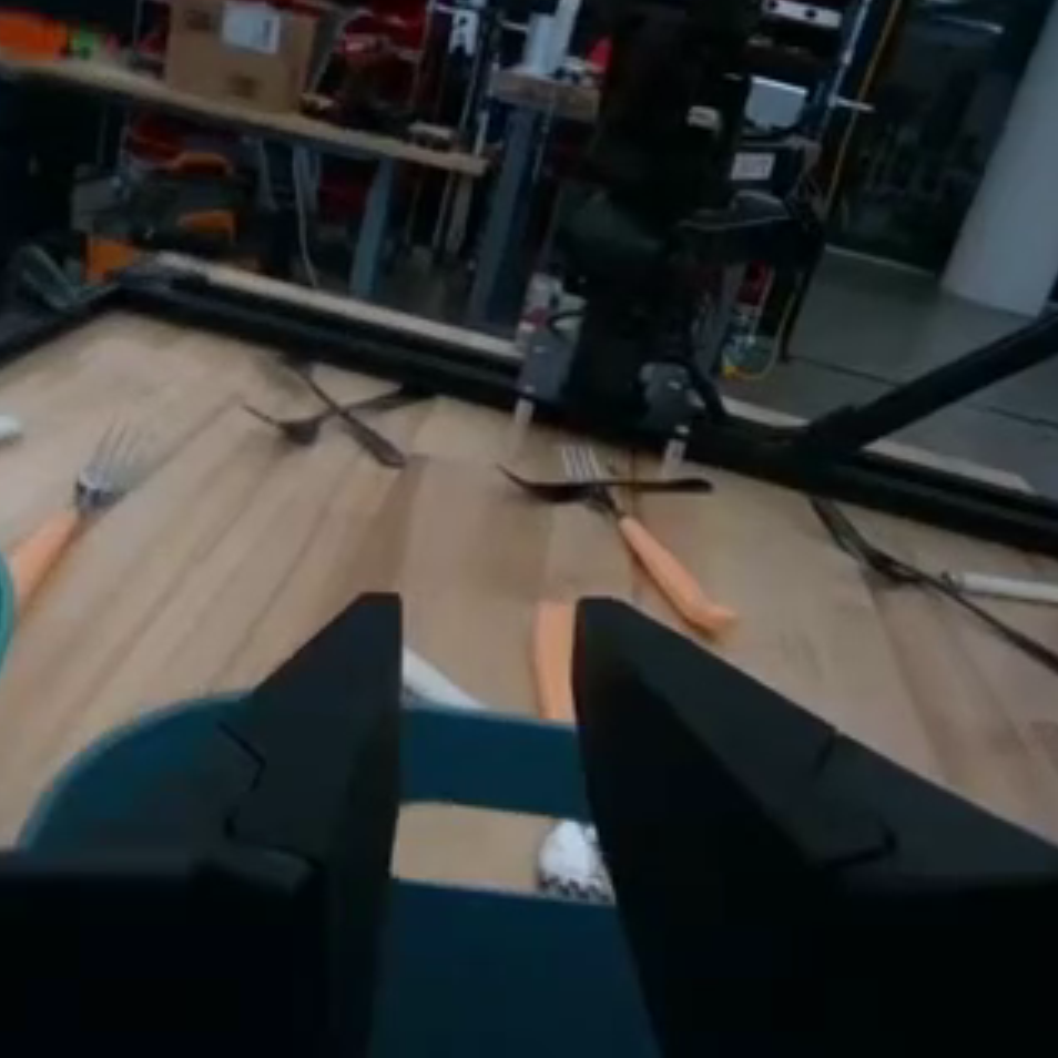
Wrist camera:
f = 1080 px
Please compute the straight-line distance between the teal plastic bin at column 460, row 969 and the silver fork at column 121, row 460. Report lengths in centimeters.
Approx. 38.7 centimetres.
